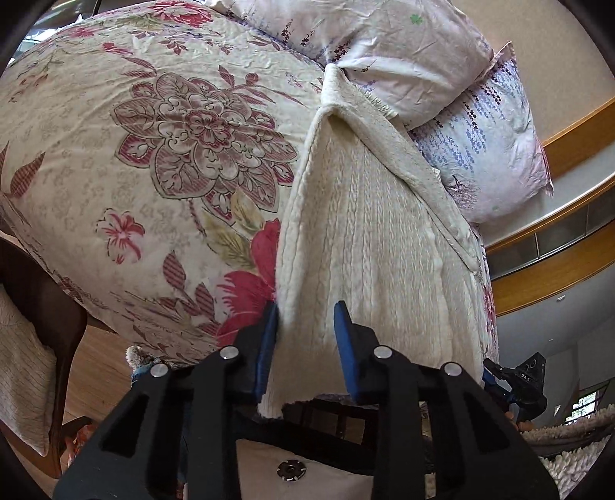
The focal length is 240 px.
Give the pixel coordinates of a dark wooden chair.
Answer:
[65, 327]

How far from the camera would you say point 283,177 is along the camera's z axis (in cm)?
16.8

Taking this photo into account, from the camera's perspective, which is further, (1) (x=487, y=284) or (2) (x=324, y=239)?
(1) (x=487, y=284)

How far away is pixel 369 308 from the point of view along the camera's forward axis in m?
0.159

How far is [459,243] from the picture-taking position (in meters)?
0.375

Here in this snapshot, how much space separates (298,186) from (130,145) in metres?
0.112

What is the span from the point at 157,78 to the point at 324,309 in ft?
0.707

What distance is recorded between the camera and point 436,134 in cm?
41.0

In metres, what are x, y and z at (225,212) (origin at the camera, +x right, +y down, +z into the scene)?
(-0.046, -0.021, 0.129)

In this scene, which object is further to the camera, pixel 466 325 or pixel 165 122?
pixel 466 325

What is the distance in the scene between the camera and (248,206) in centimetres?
14.1

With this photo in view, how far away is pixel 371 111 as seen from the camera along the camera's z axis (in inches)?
11.94

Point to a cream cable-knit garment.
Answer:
(365,230)

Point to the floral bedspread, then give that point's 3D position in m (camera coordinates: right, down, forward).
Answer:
[153,153], at (-0.088, -0.056, 0.108)

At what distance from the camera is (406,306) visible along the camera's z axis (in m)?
0.195

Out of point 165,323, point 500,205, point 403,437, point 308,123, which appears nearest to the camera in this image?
point 403,437

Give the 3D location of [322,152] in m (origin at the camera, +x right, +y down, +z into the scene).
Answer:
(0.014, -0.083, 0.188)

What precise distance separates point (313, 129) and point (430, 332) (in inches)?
8.73

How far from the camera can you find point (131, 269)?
87 millimetres

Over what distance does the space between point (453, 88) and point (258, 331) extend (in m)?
0.506
